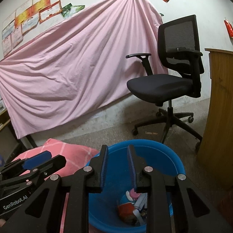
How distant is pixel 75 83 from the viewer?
0.953 m

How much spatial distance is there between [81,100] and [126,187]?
873mm

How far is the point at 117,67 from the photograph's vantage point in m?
0.945

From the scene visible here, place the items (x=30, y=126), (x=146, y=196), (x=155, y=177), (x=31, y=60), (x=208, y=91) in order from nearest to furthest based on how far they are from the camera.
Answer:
(x=155, y=177) < (x=146, y=196) < (x=31, y=60) < (x=30, y=126) < (x=208, y=91)

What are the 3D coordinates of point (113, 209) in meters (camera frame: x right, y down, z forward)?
(-0.009, 0.350, 0.306)

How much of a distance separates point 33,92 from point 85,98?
0.584 meters

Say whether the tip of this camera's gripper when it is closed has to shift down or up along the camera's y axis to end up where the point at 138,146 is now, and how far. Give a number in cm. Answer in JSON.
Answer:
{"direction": "down", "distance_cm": 5.0}

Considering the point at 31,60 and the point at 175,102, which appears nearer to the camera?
the point at 31,60

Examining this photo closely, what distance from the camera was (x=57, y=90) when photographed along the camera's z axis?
0.941 m

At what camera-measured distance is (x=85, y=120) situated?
119.3 cm

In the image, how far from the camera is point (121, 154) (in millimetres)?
338

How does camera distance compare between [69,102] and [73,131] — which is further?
[73,131]

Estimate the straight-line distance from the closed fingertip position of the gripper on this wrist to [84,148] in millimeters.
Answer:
323

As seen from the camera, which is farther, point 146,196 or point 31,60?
point 31,60

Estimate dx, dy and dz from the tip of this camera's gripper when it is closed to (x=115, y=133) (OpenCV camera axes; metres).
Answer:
(-0.017, 0.137, 1.033)

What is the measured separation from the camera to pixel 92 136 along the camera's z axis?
120.4cm

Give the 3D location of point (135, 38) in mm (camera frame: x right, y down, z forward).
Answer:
(177, -741, 841)

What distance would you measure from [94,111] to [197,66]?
1.012 meters

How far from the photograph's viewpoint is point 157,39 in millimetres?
775

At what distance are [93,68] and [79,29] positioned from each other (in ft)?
1.420

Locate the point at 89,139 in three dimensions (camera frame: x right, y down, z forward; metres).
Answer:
(-0.302, 0.251, 1.186)

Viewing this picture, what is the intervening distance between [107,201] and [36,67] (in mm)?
1216

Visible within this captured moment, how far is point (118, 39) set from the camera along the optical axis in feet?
2.751

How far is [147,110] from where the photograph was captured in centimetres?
122.2

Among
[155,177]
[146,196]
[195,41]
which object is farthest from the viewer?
[195,41]

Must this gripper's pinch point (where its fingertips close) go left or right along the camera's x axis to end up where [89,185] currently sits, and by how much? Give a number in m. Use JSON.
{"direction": "left", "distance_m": 0.019}

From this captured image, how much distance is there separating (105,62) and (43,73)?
0.622 m
